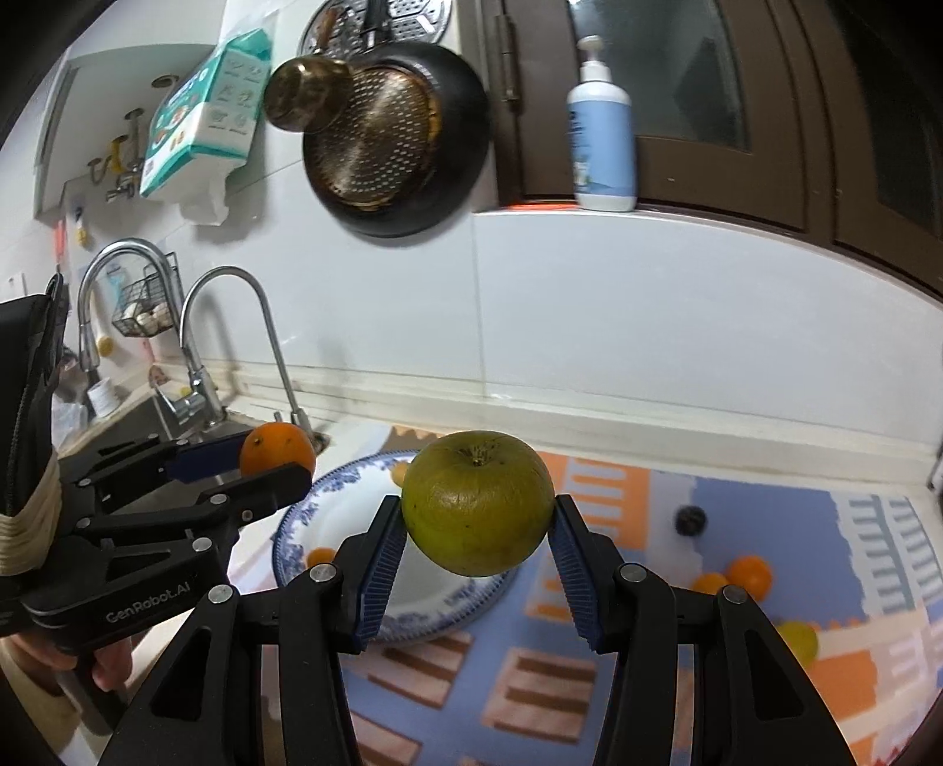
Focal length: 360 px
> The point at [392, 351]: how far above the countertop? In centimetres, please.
8.7 cm
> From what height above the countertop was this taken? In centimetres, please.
24.3 cm
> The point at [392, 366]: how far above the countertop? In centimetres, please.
6.6 cm
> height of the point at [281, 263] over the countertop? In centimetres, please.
21.7 cm
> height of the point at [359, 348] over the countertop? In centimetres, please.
8.9 cm
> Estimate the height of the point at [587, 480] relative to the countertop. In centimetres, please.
0.0 cm
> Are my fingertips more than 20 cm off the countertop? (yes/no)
No
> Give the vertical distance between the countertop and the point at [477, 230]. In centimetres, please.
22.5 cm
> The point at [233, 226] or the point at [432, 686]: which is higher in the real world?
The point at [233, 226]
